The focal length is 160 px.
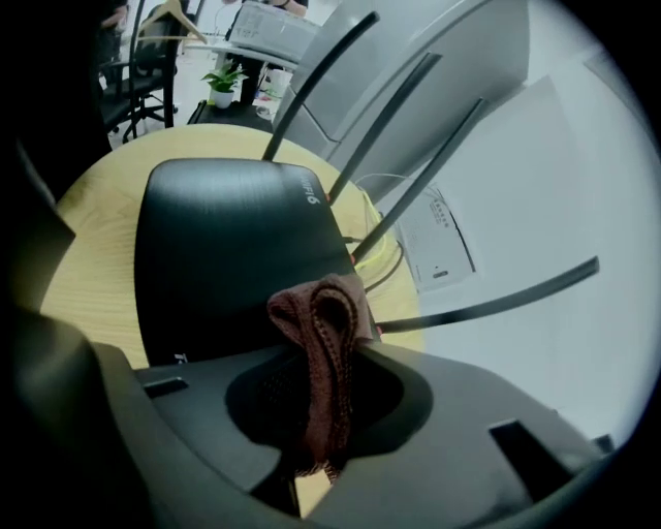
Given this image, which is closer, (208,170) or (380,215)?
(208,170)

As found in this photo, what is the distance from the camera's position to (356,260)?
6.62 inches

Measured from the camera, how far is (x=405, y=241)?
541mm

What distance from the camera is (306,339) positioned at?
0.282ft

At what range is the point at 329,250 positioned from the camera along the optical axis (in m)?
0.147

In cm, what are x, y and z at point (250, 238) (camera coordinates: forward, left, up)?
(11.0, 6.2, 1.8)

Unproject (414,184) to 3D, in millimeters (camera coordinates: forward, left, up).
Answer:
(110, -67, 62)

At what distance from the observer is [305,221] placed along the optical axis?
0.143 metres

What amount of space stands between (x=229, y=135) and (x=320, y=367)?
32.3cm

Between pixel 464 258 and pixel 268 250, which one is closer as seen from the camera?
pixel 268 250

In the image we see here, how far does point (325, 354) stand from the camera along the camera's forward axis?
8.4 centimetres

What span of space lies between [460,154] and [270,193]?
584 millimetres

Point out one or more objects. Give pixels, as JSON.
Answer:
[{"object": "folded reddish-brown cloth", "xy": [323, 320]}]

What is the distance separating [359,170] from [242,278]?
67.5cm

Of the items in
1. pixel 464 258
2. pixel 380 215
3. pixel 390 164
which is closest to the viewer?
pixel 380 215

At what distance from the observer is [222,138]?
0.566 ft

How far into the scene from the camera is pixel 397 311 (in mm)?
236

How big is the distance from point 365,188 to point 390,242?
59.4cm
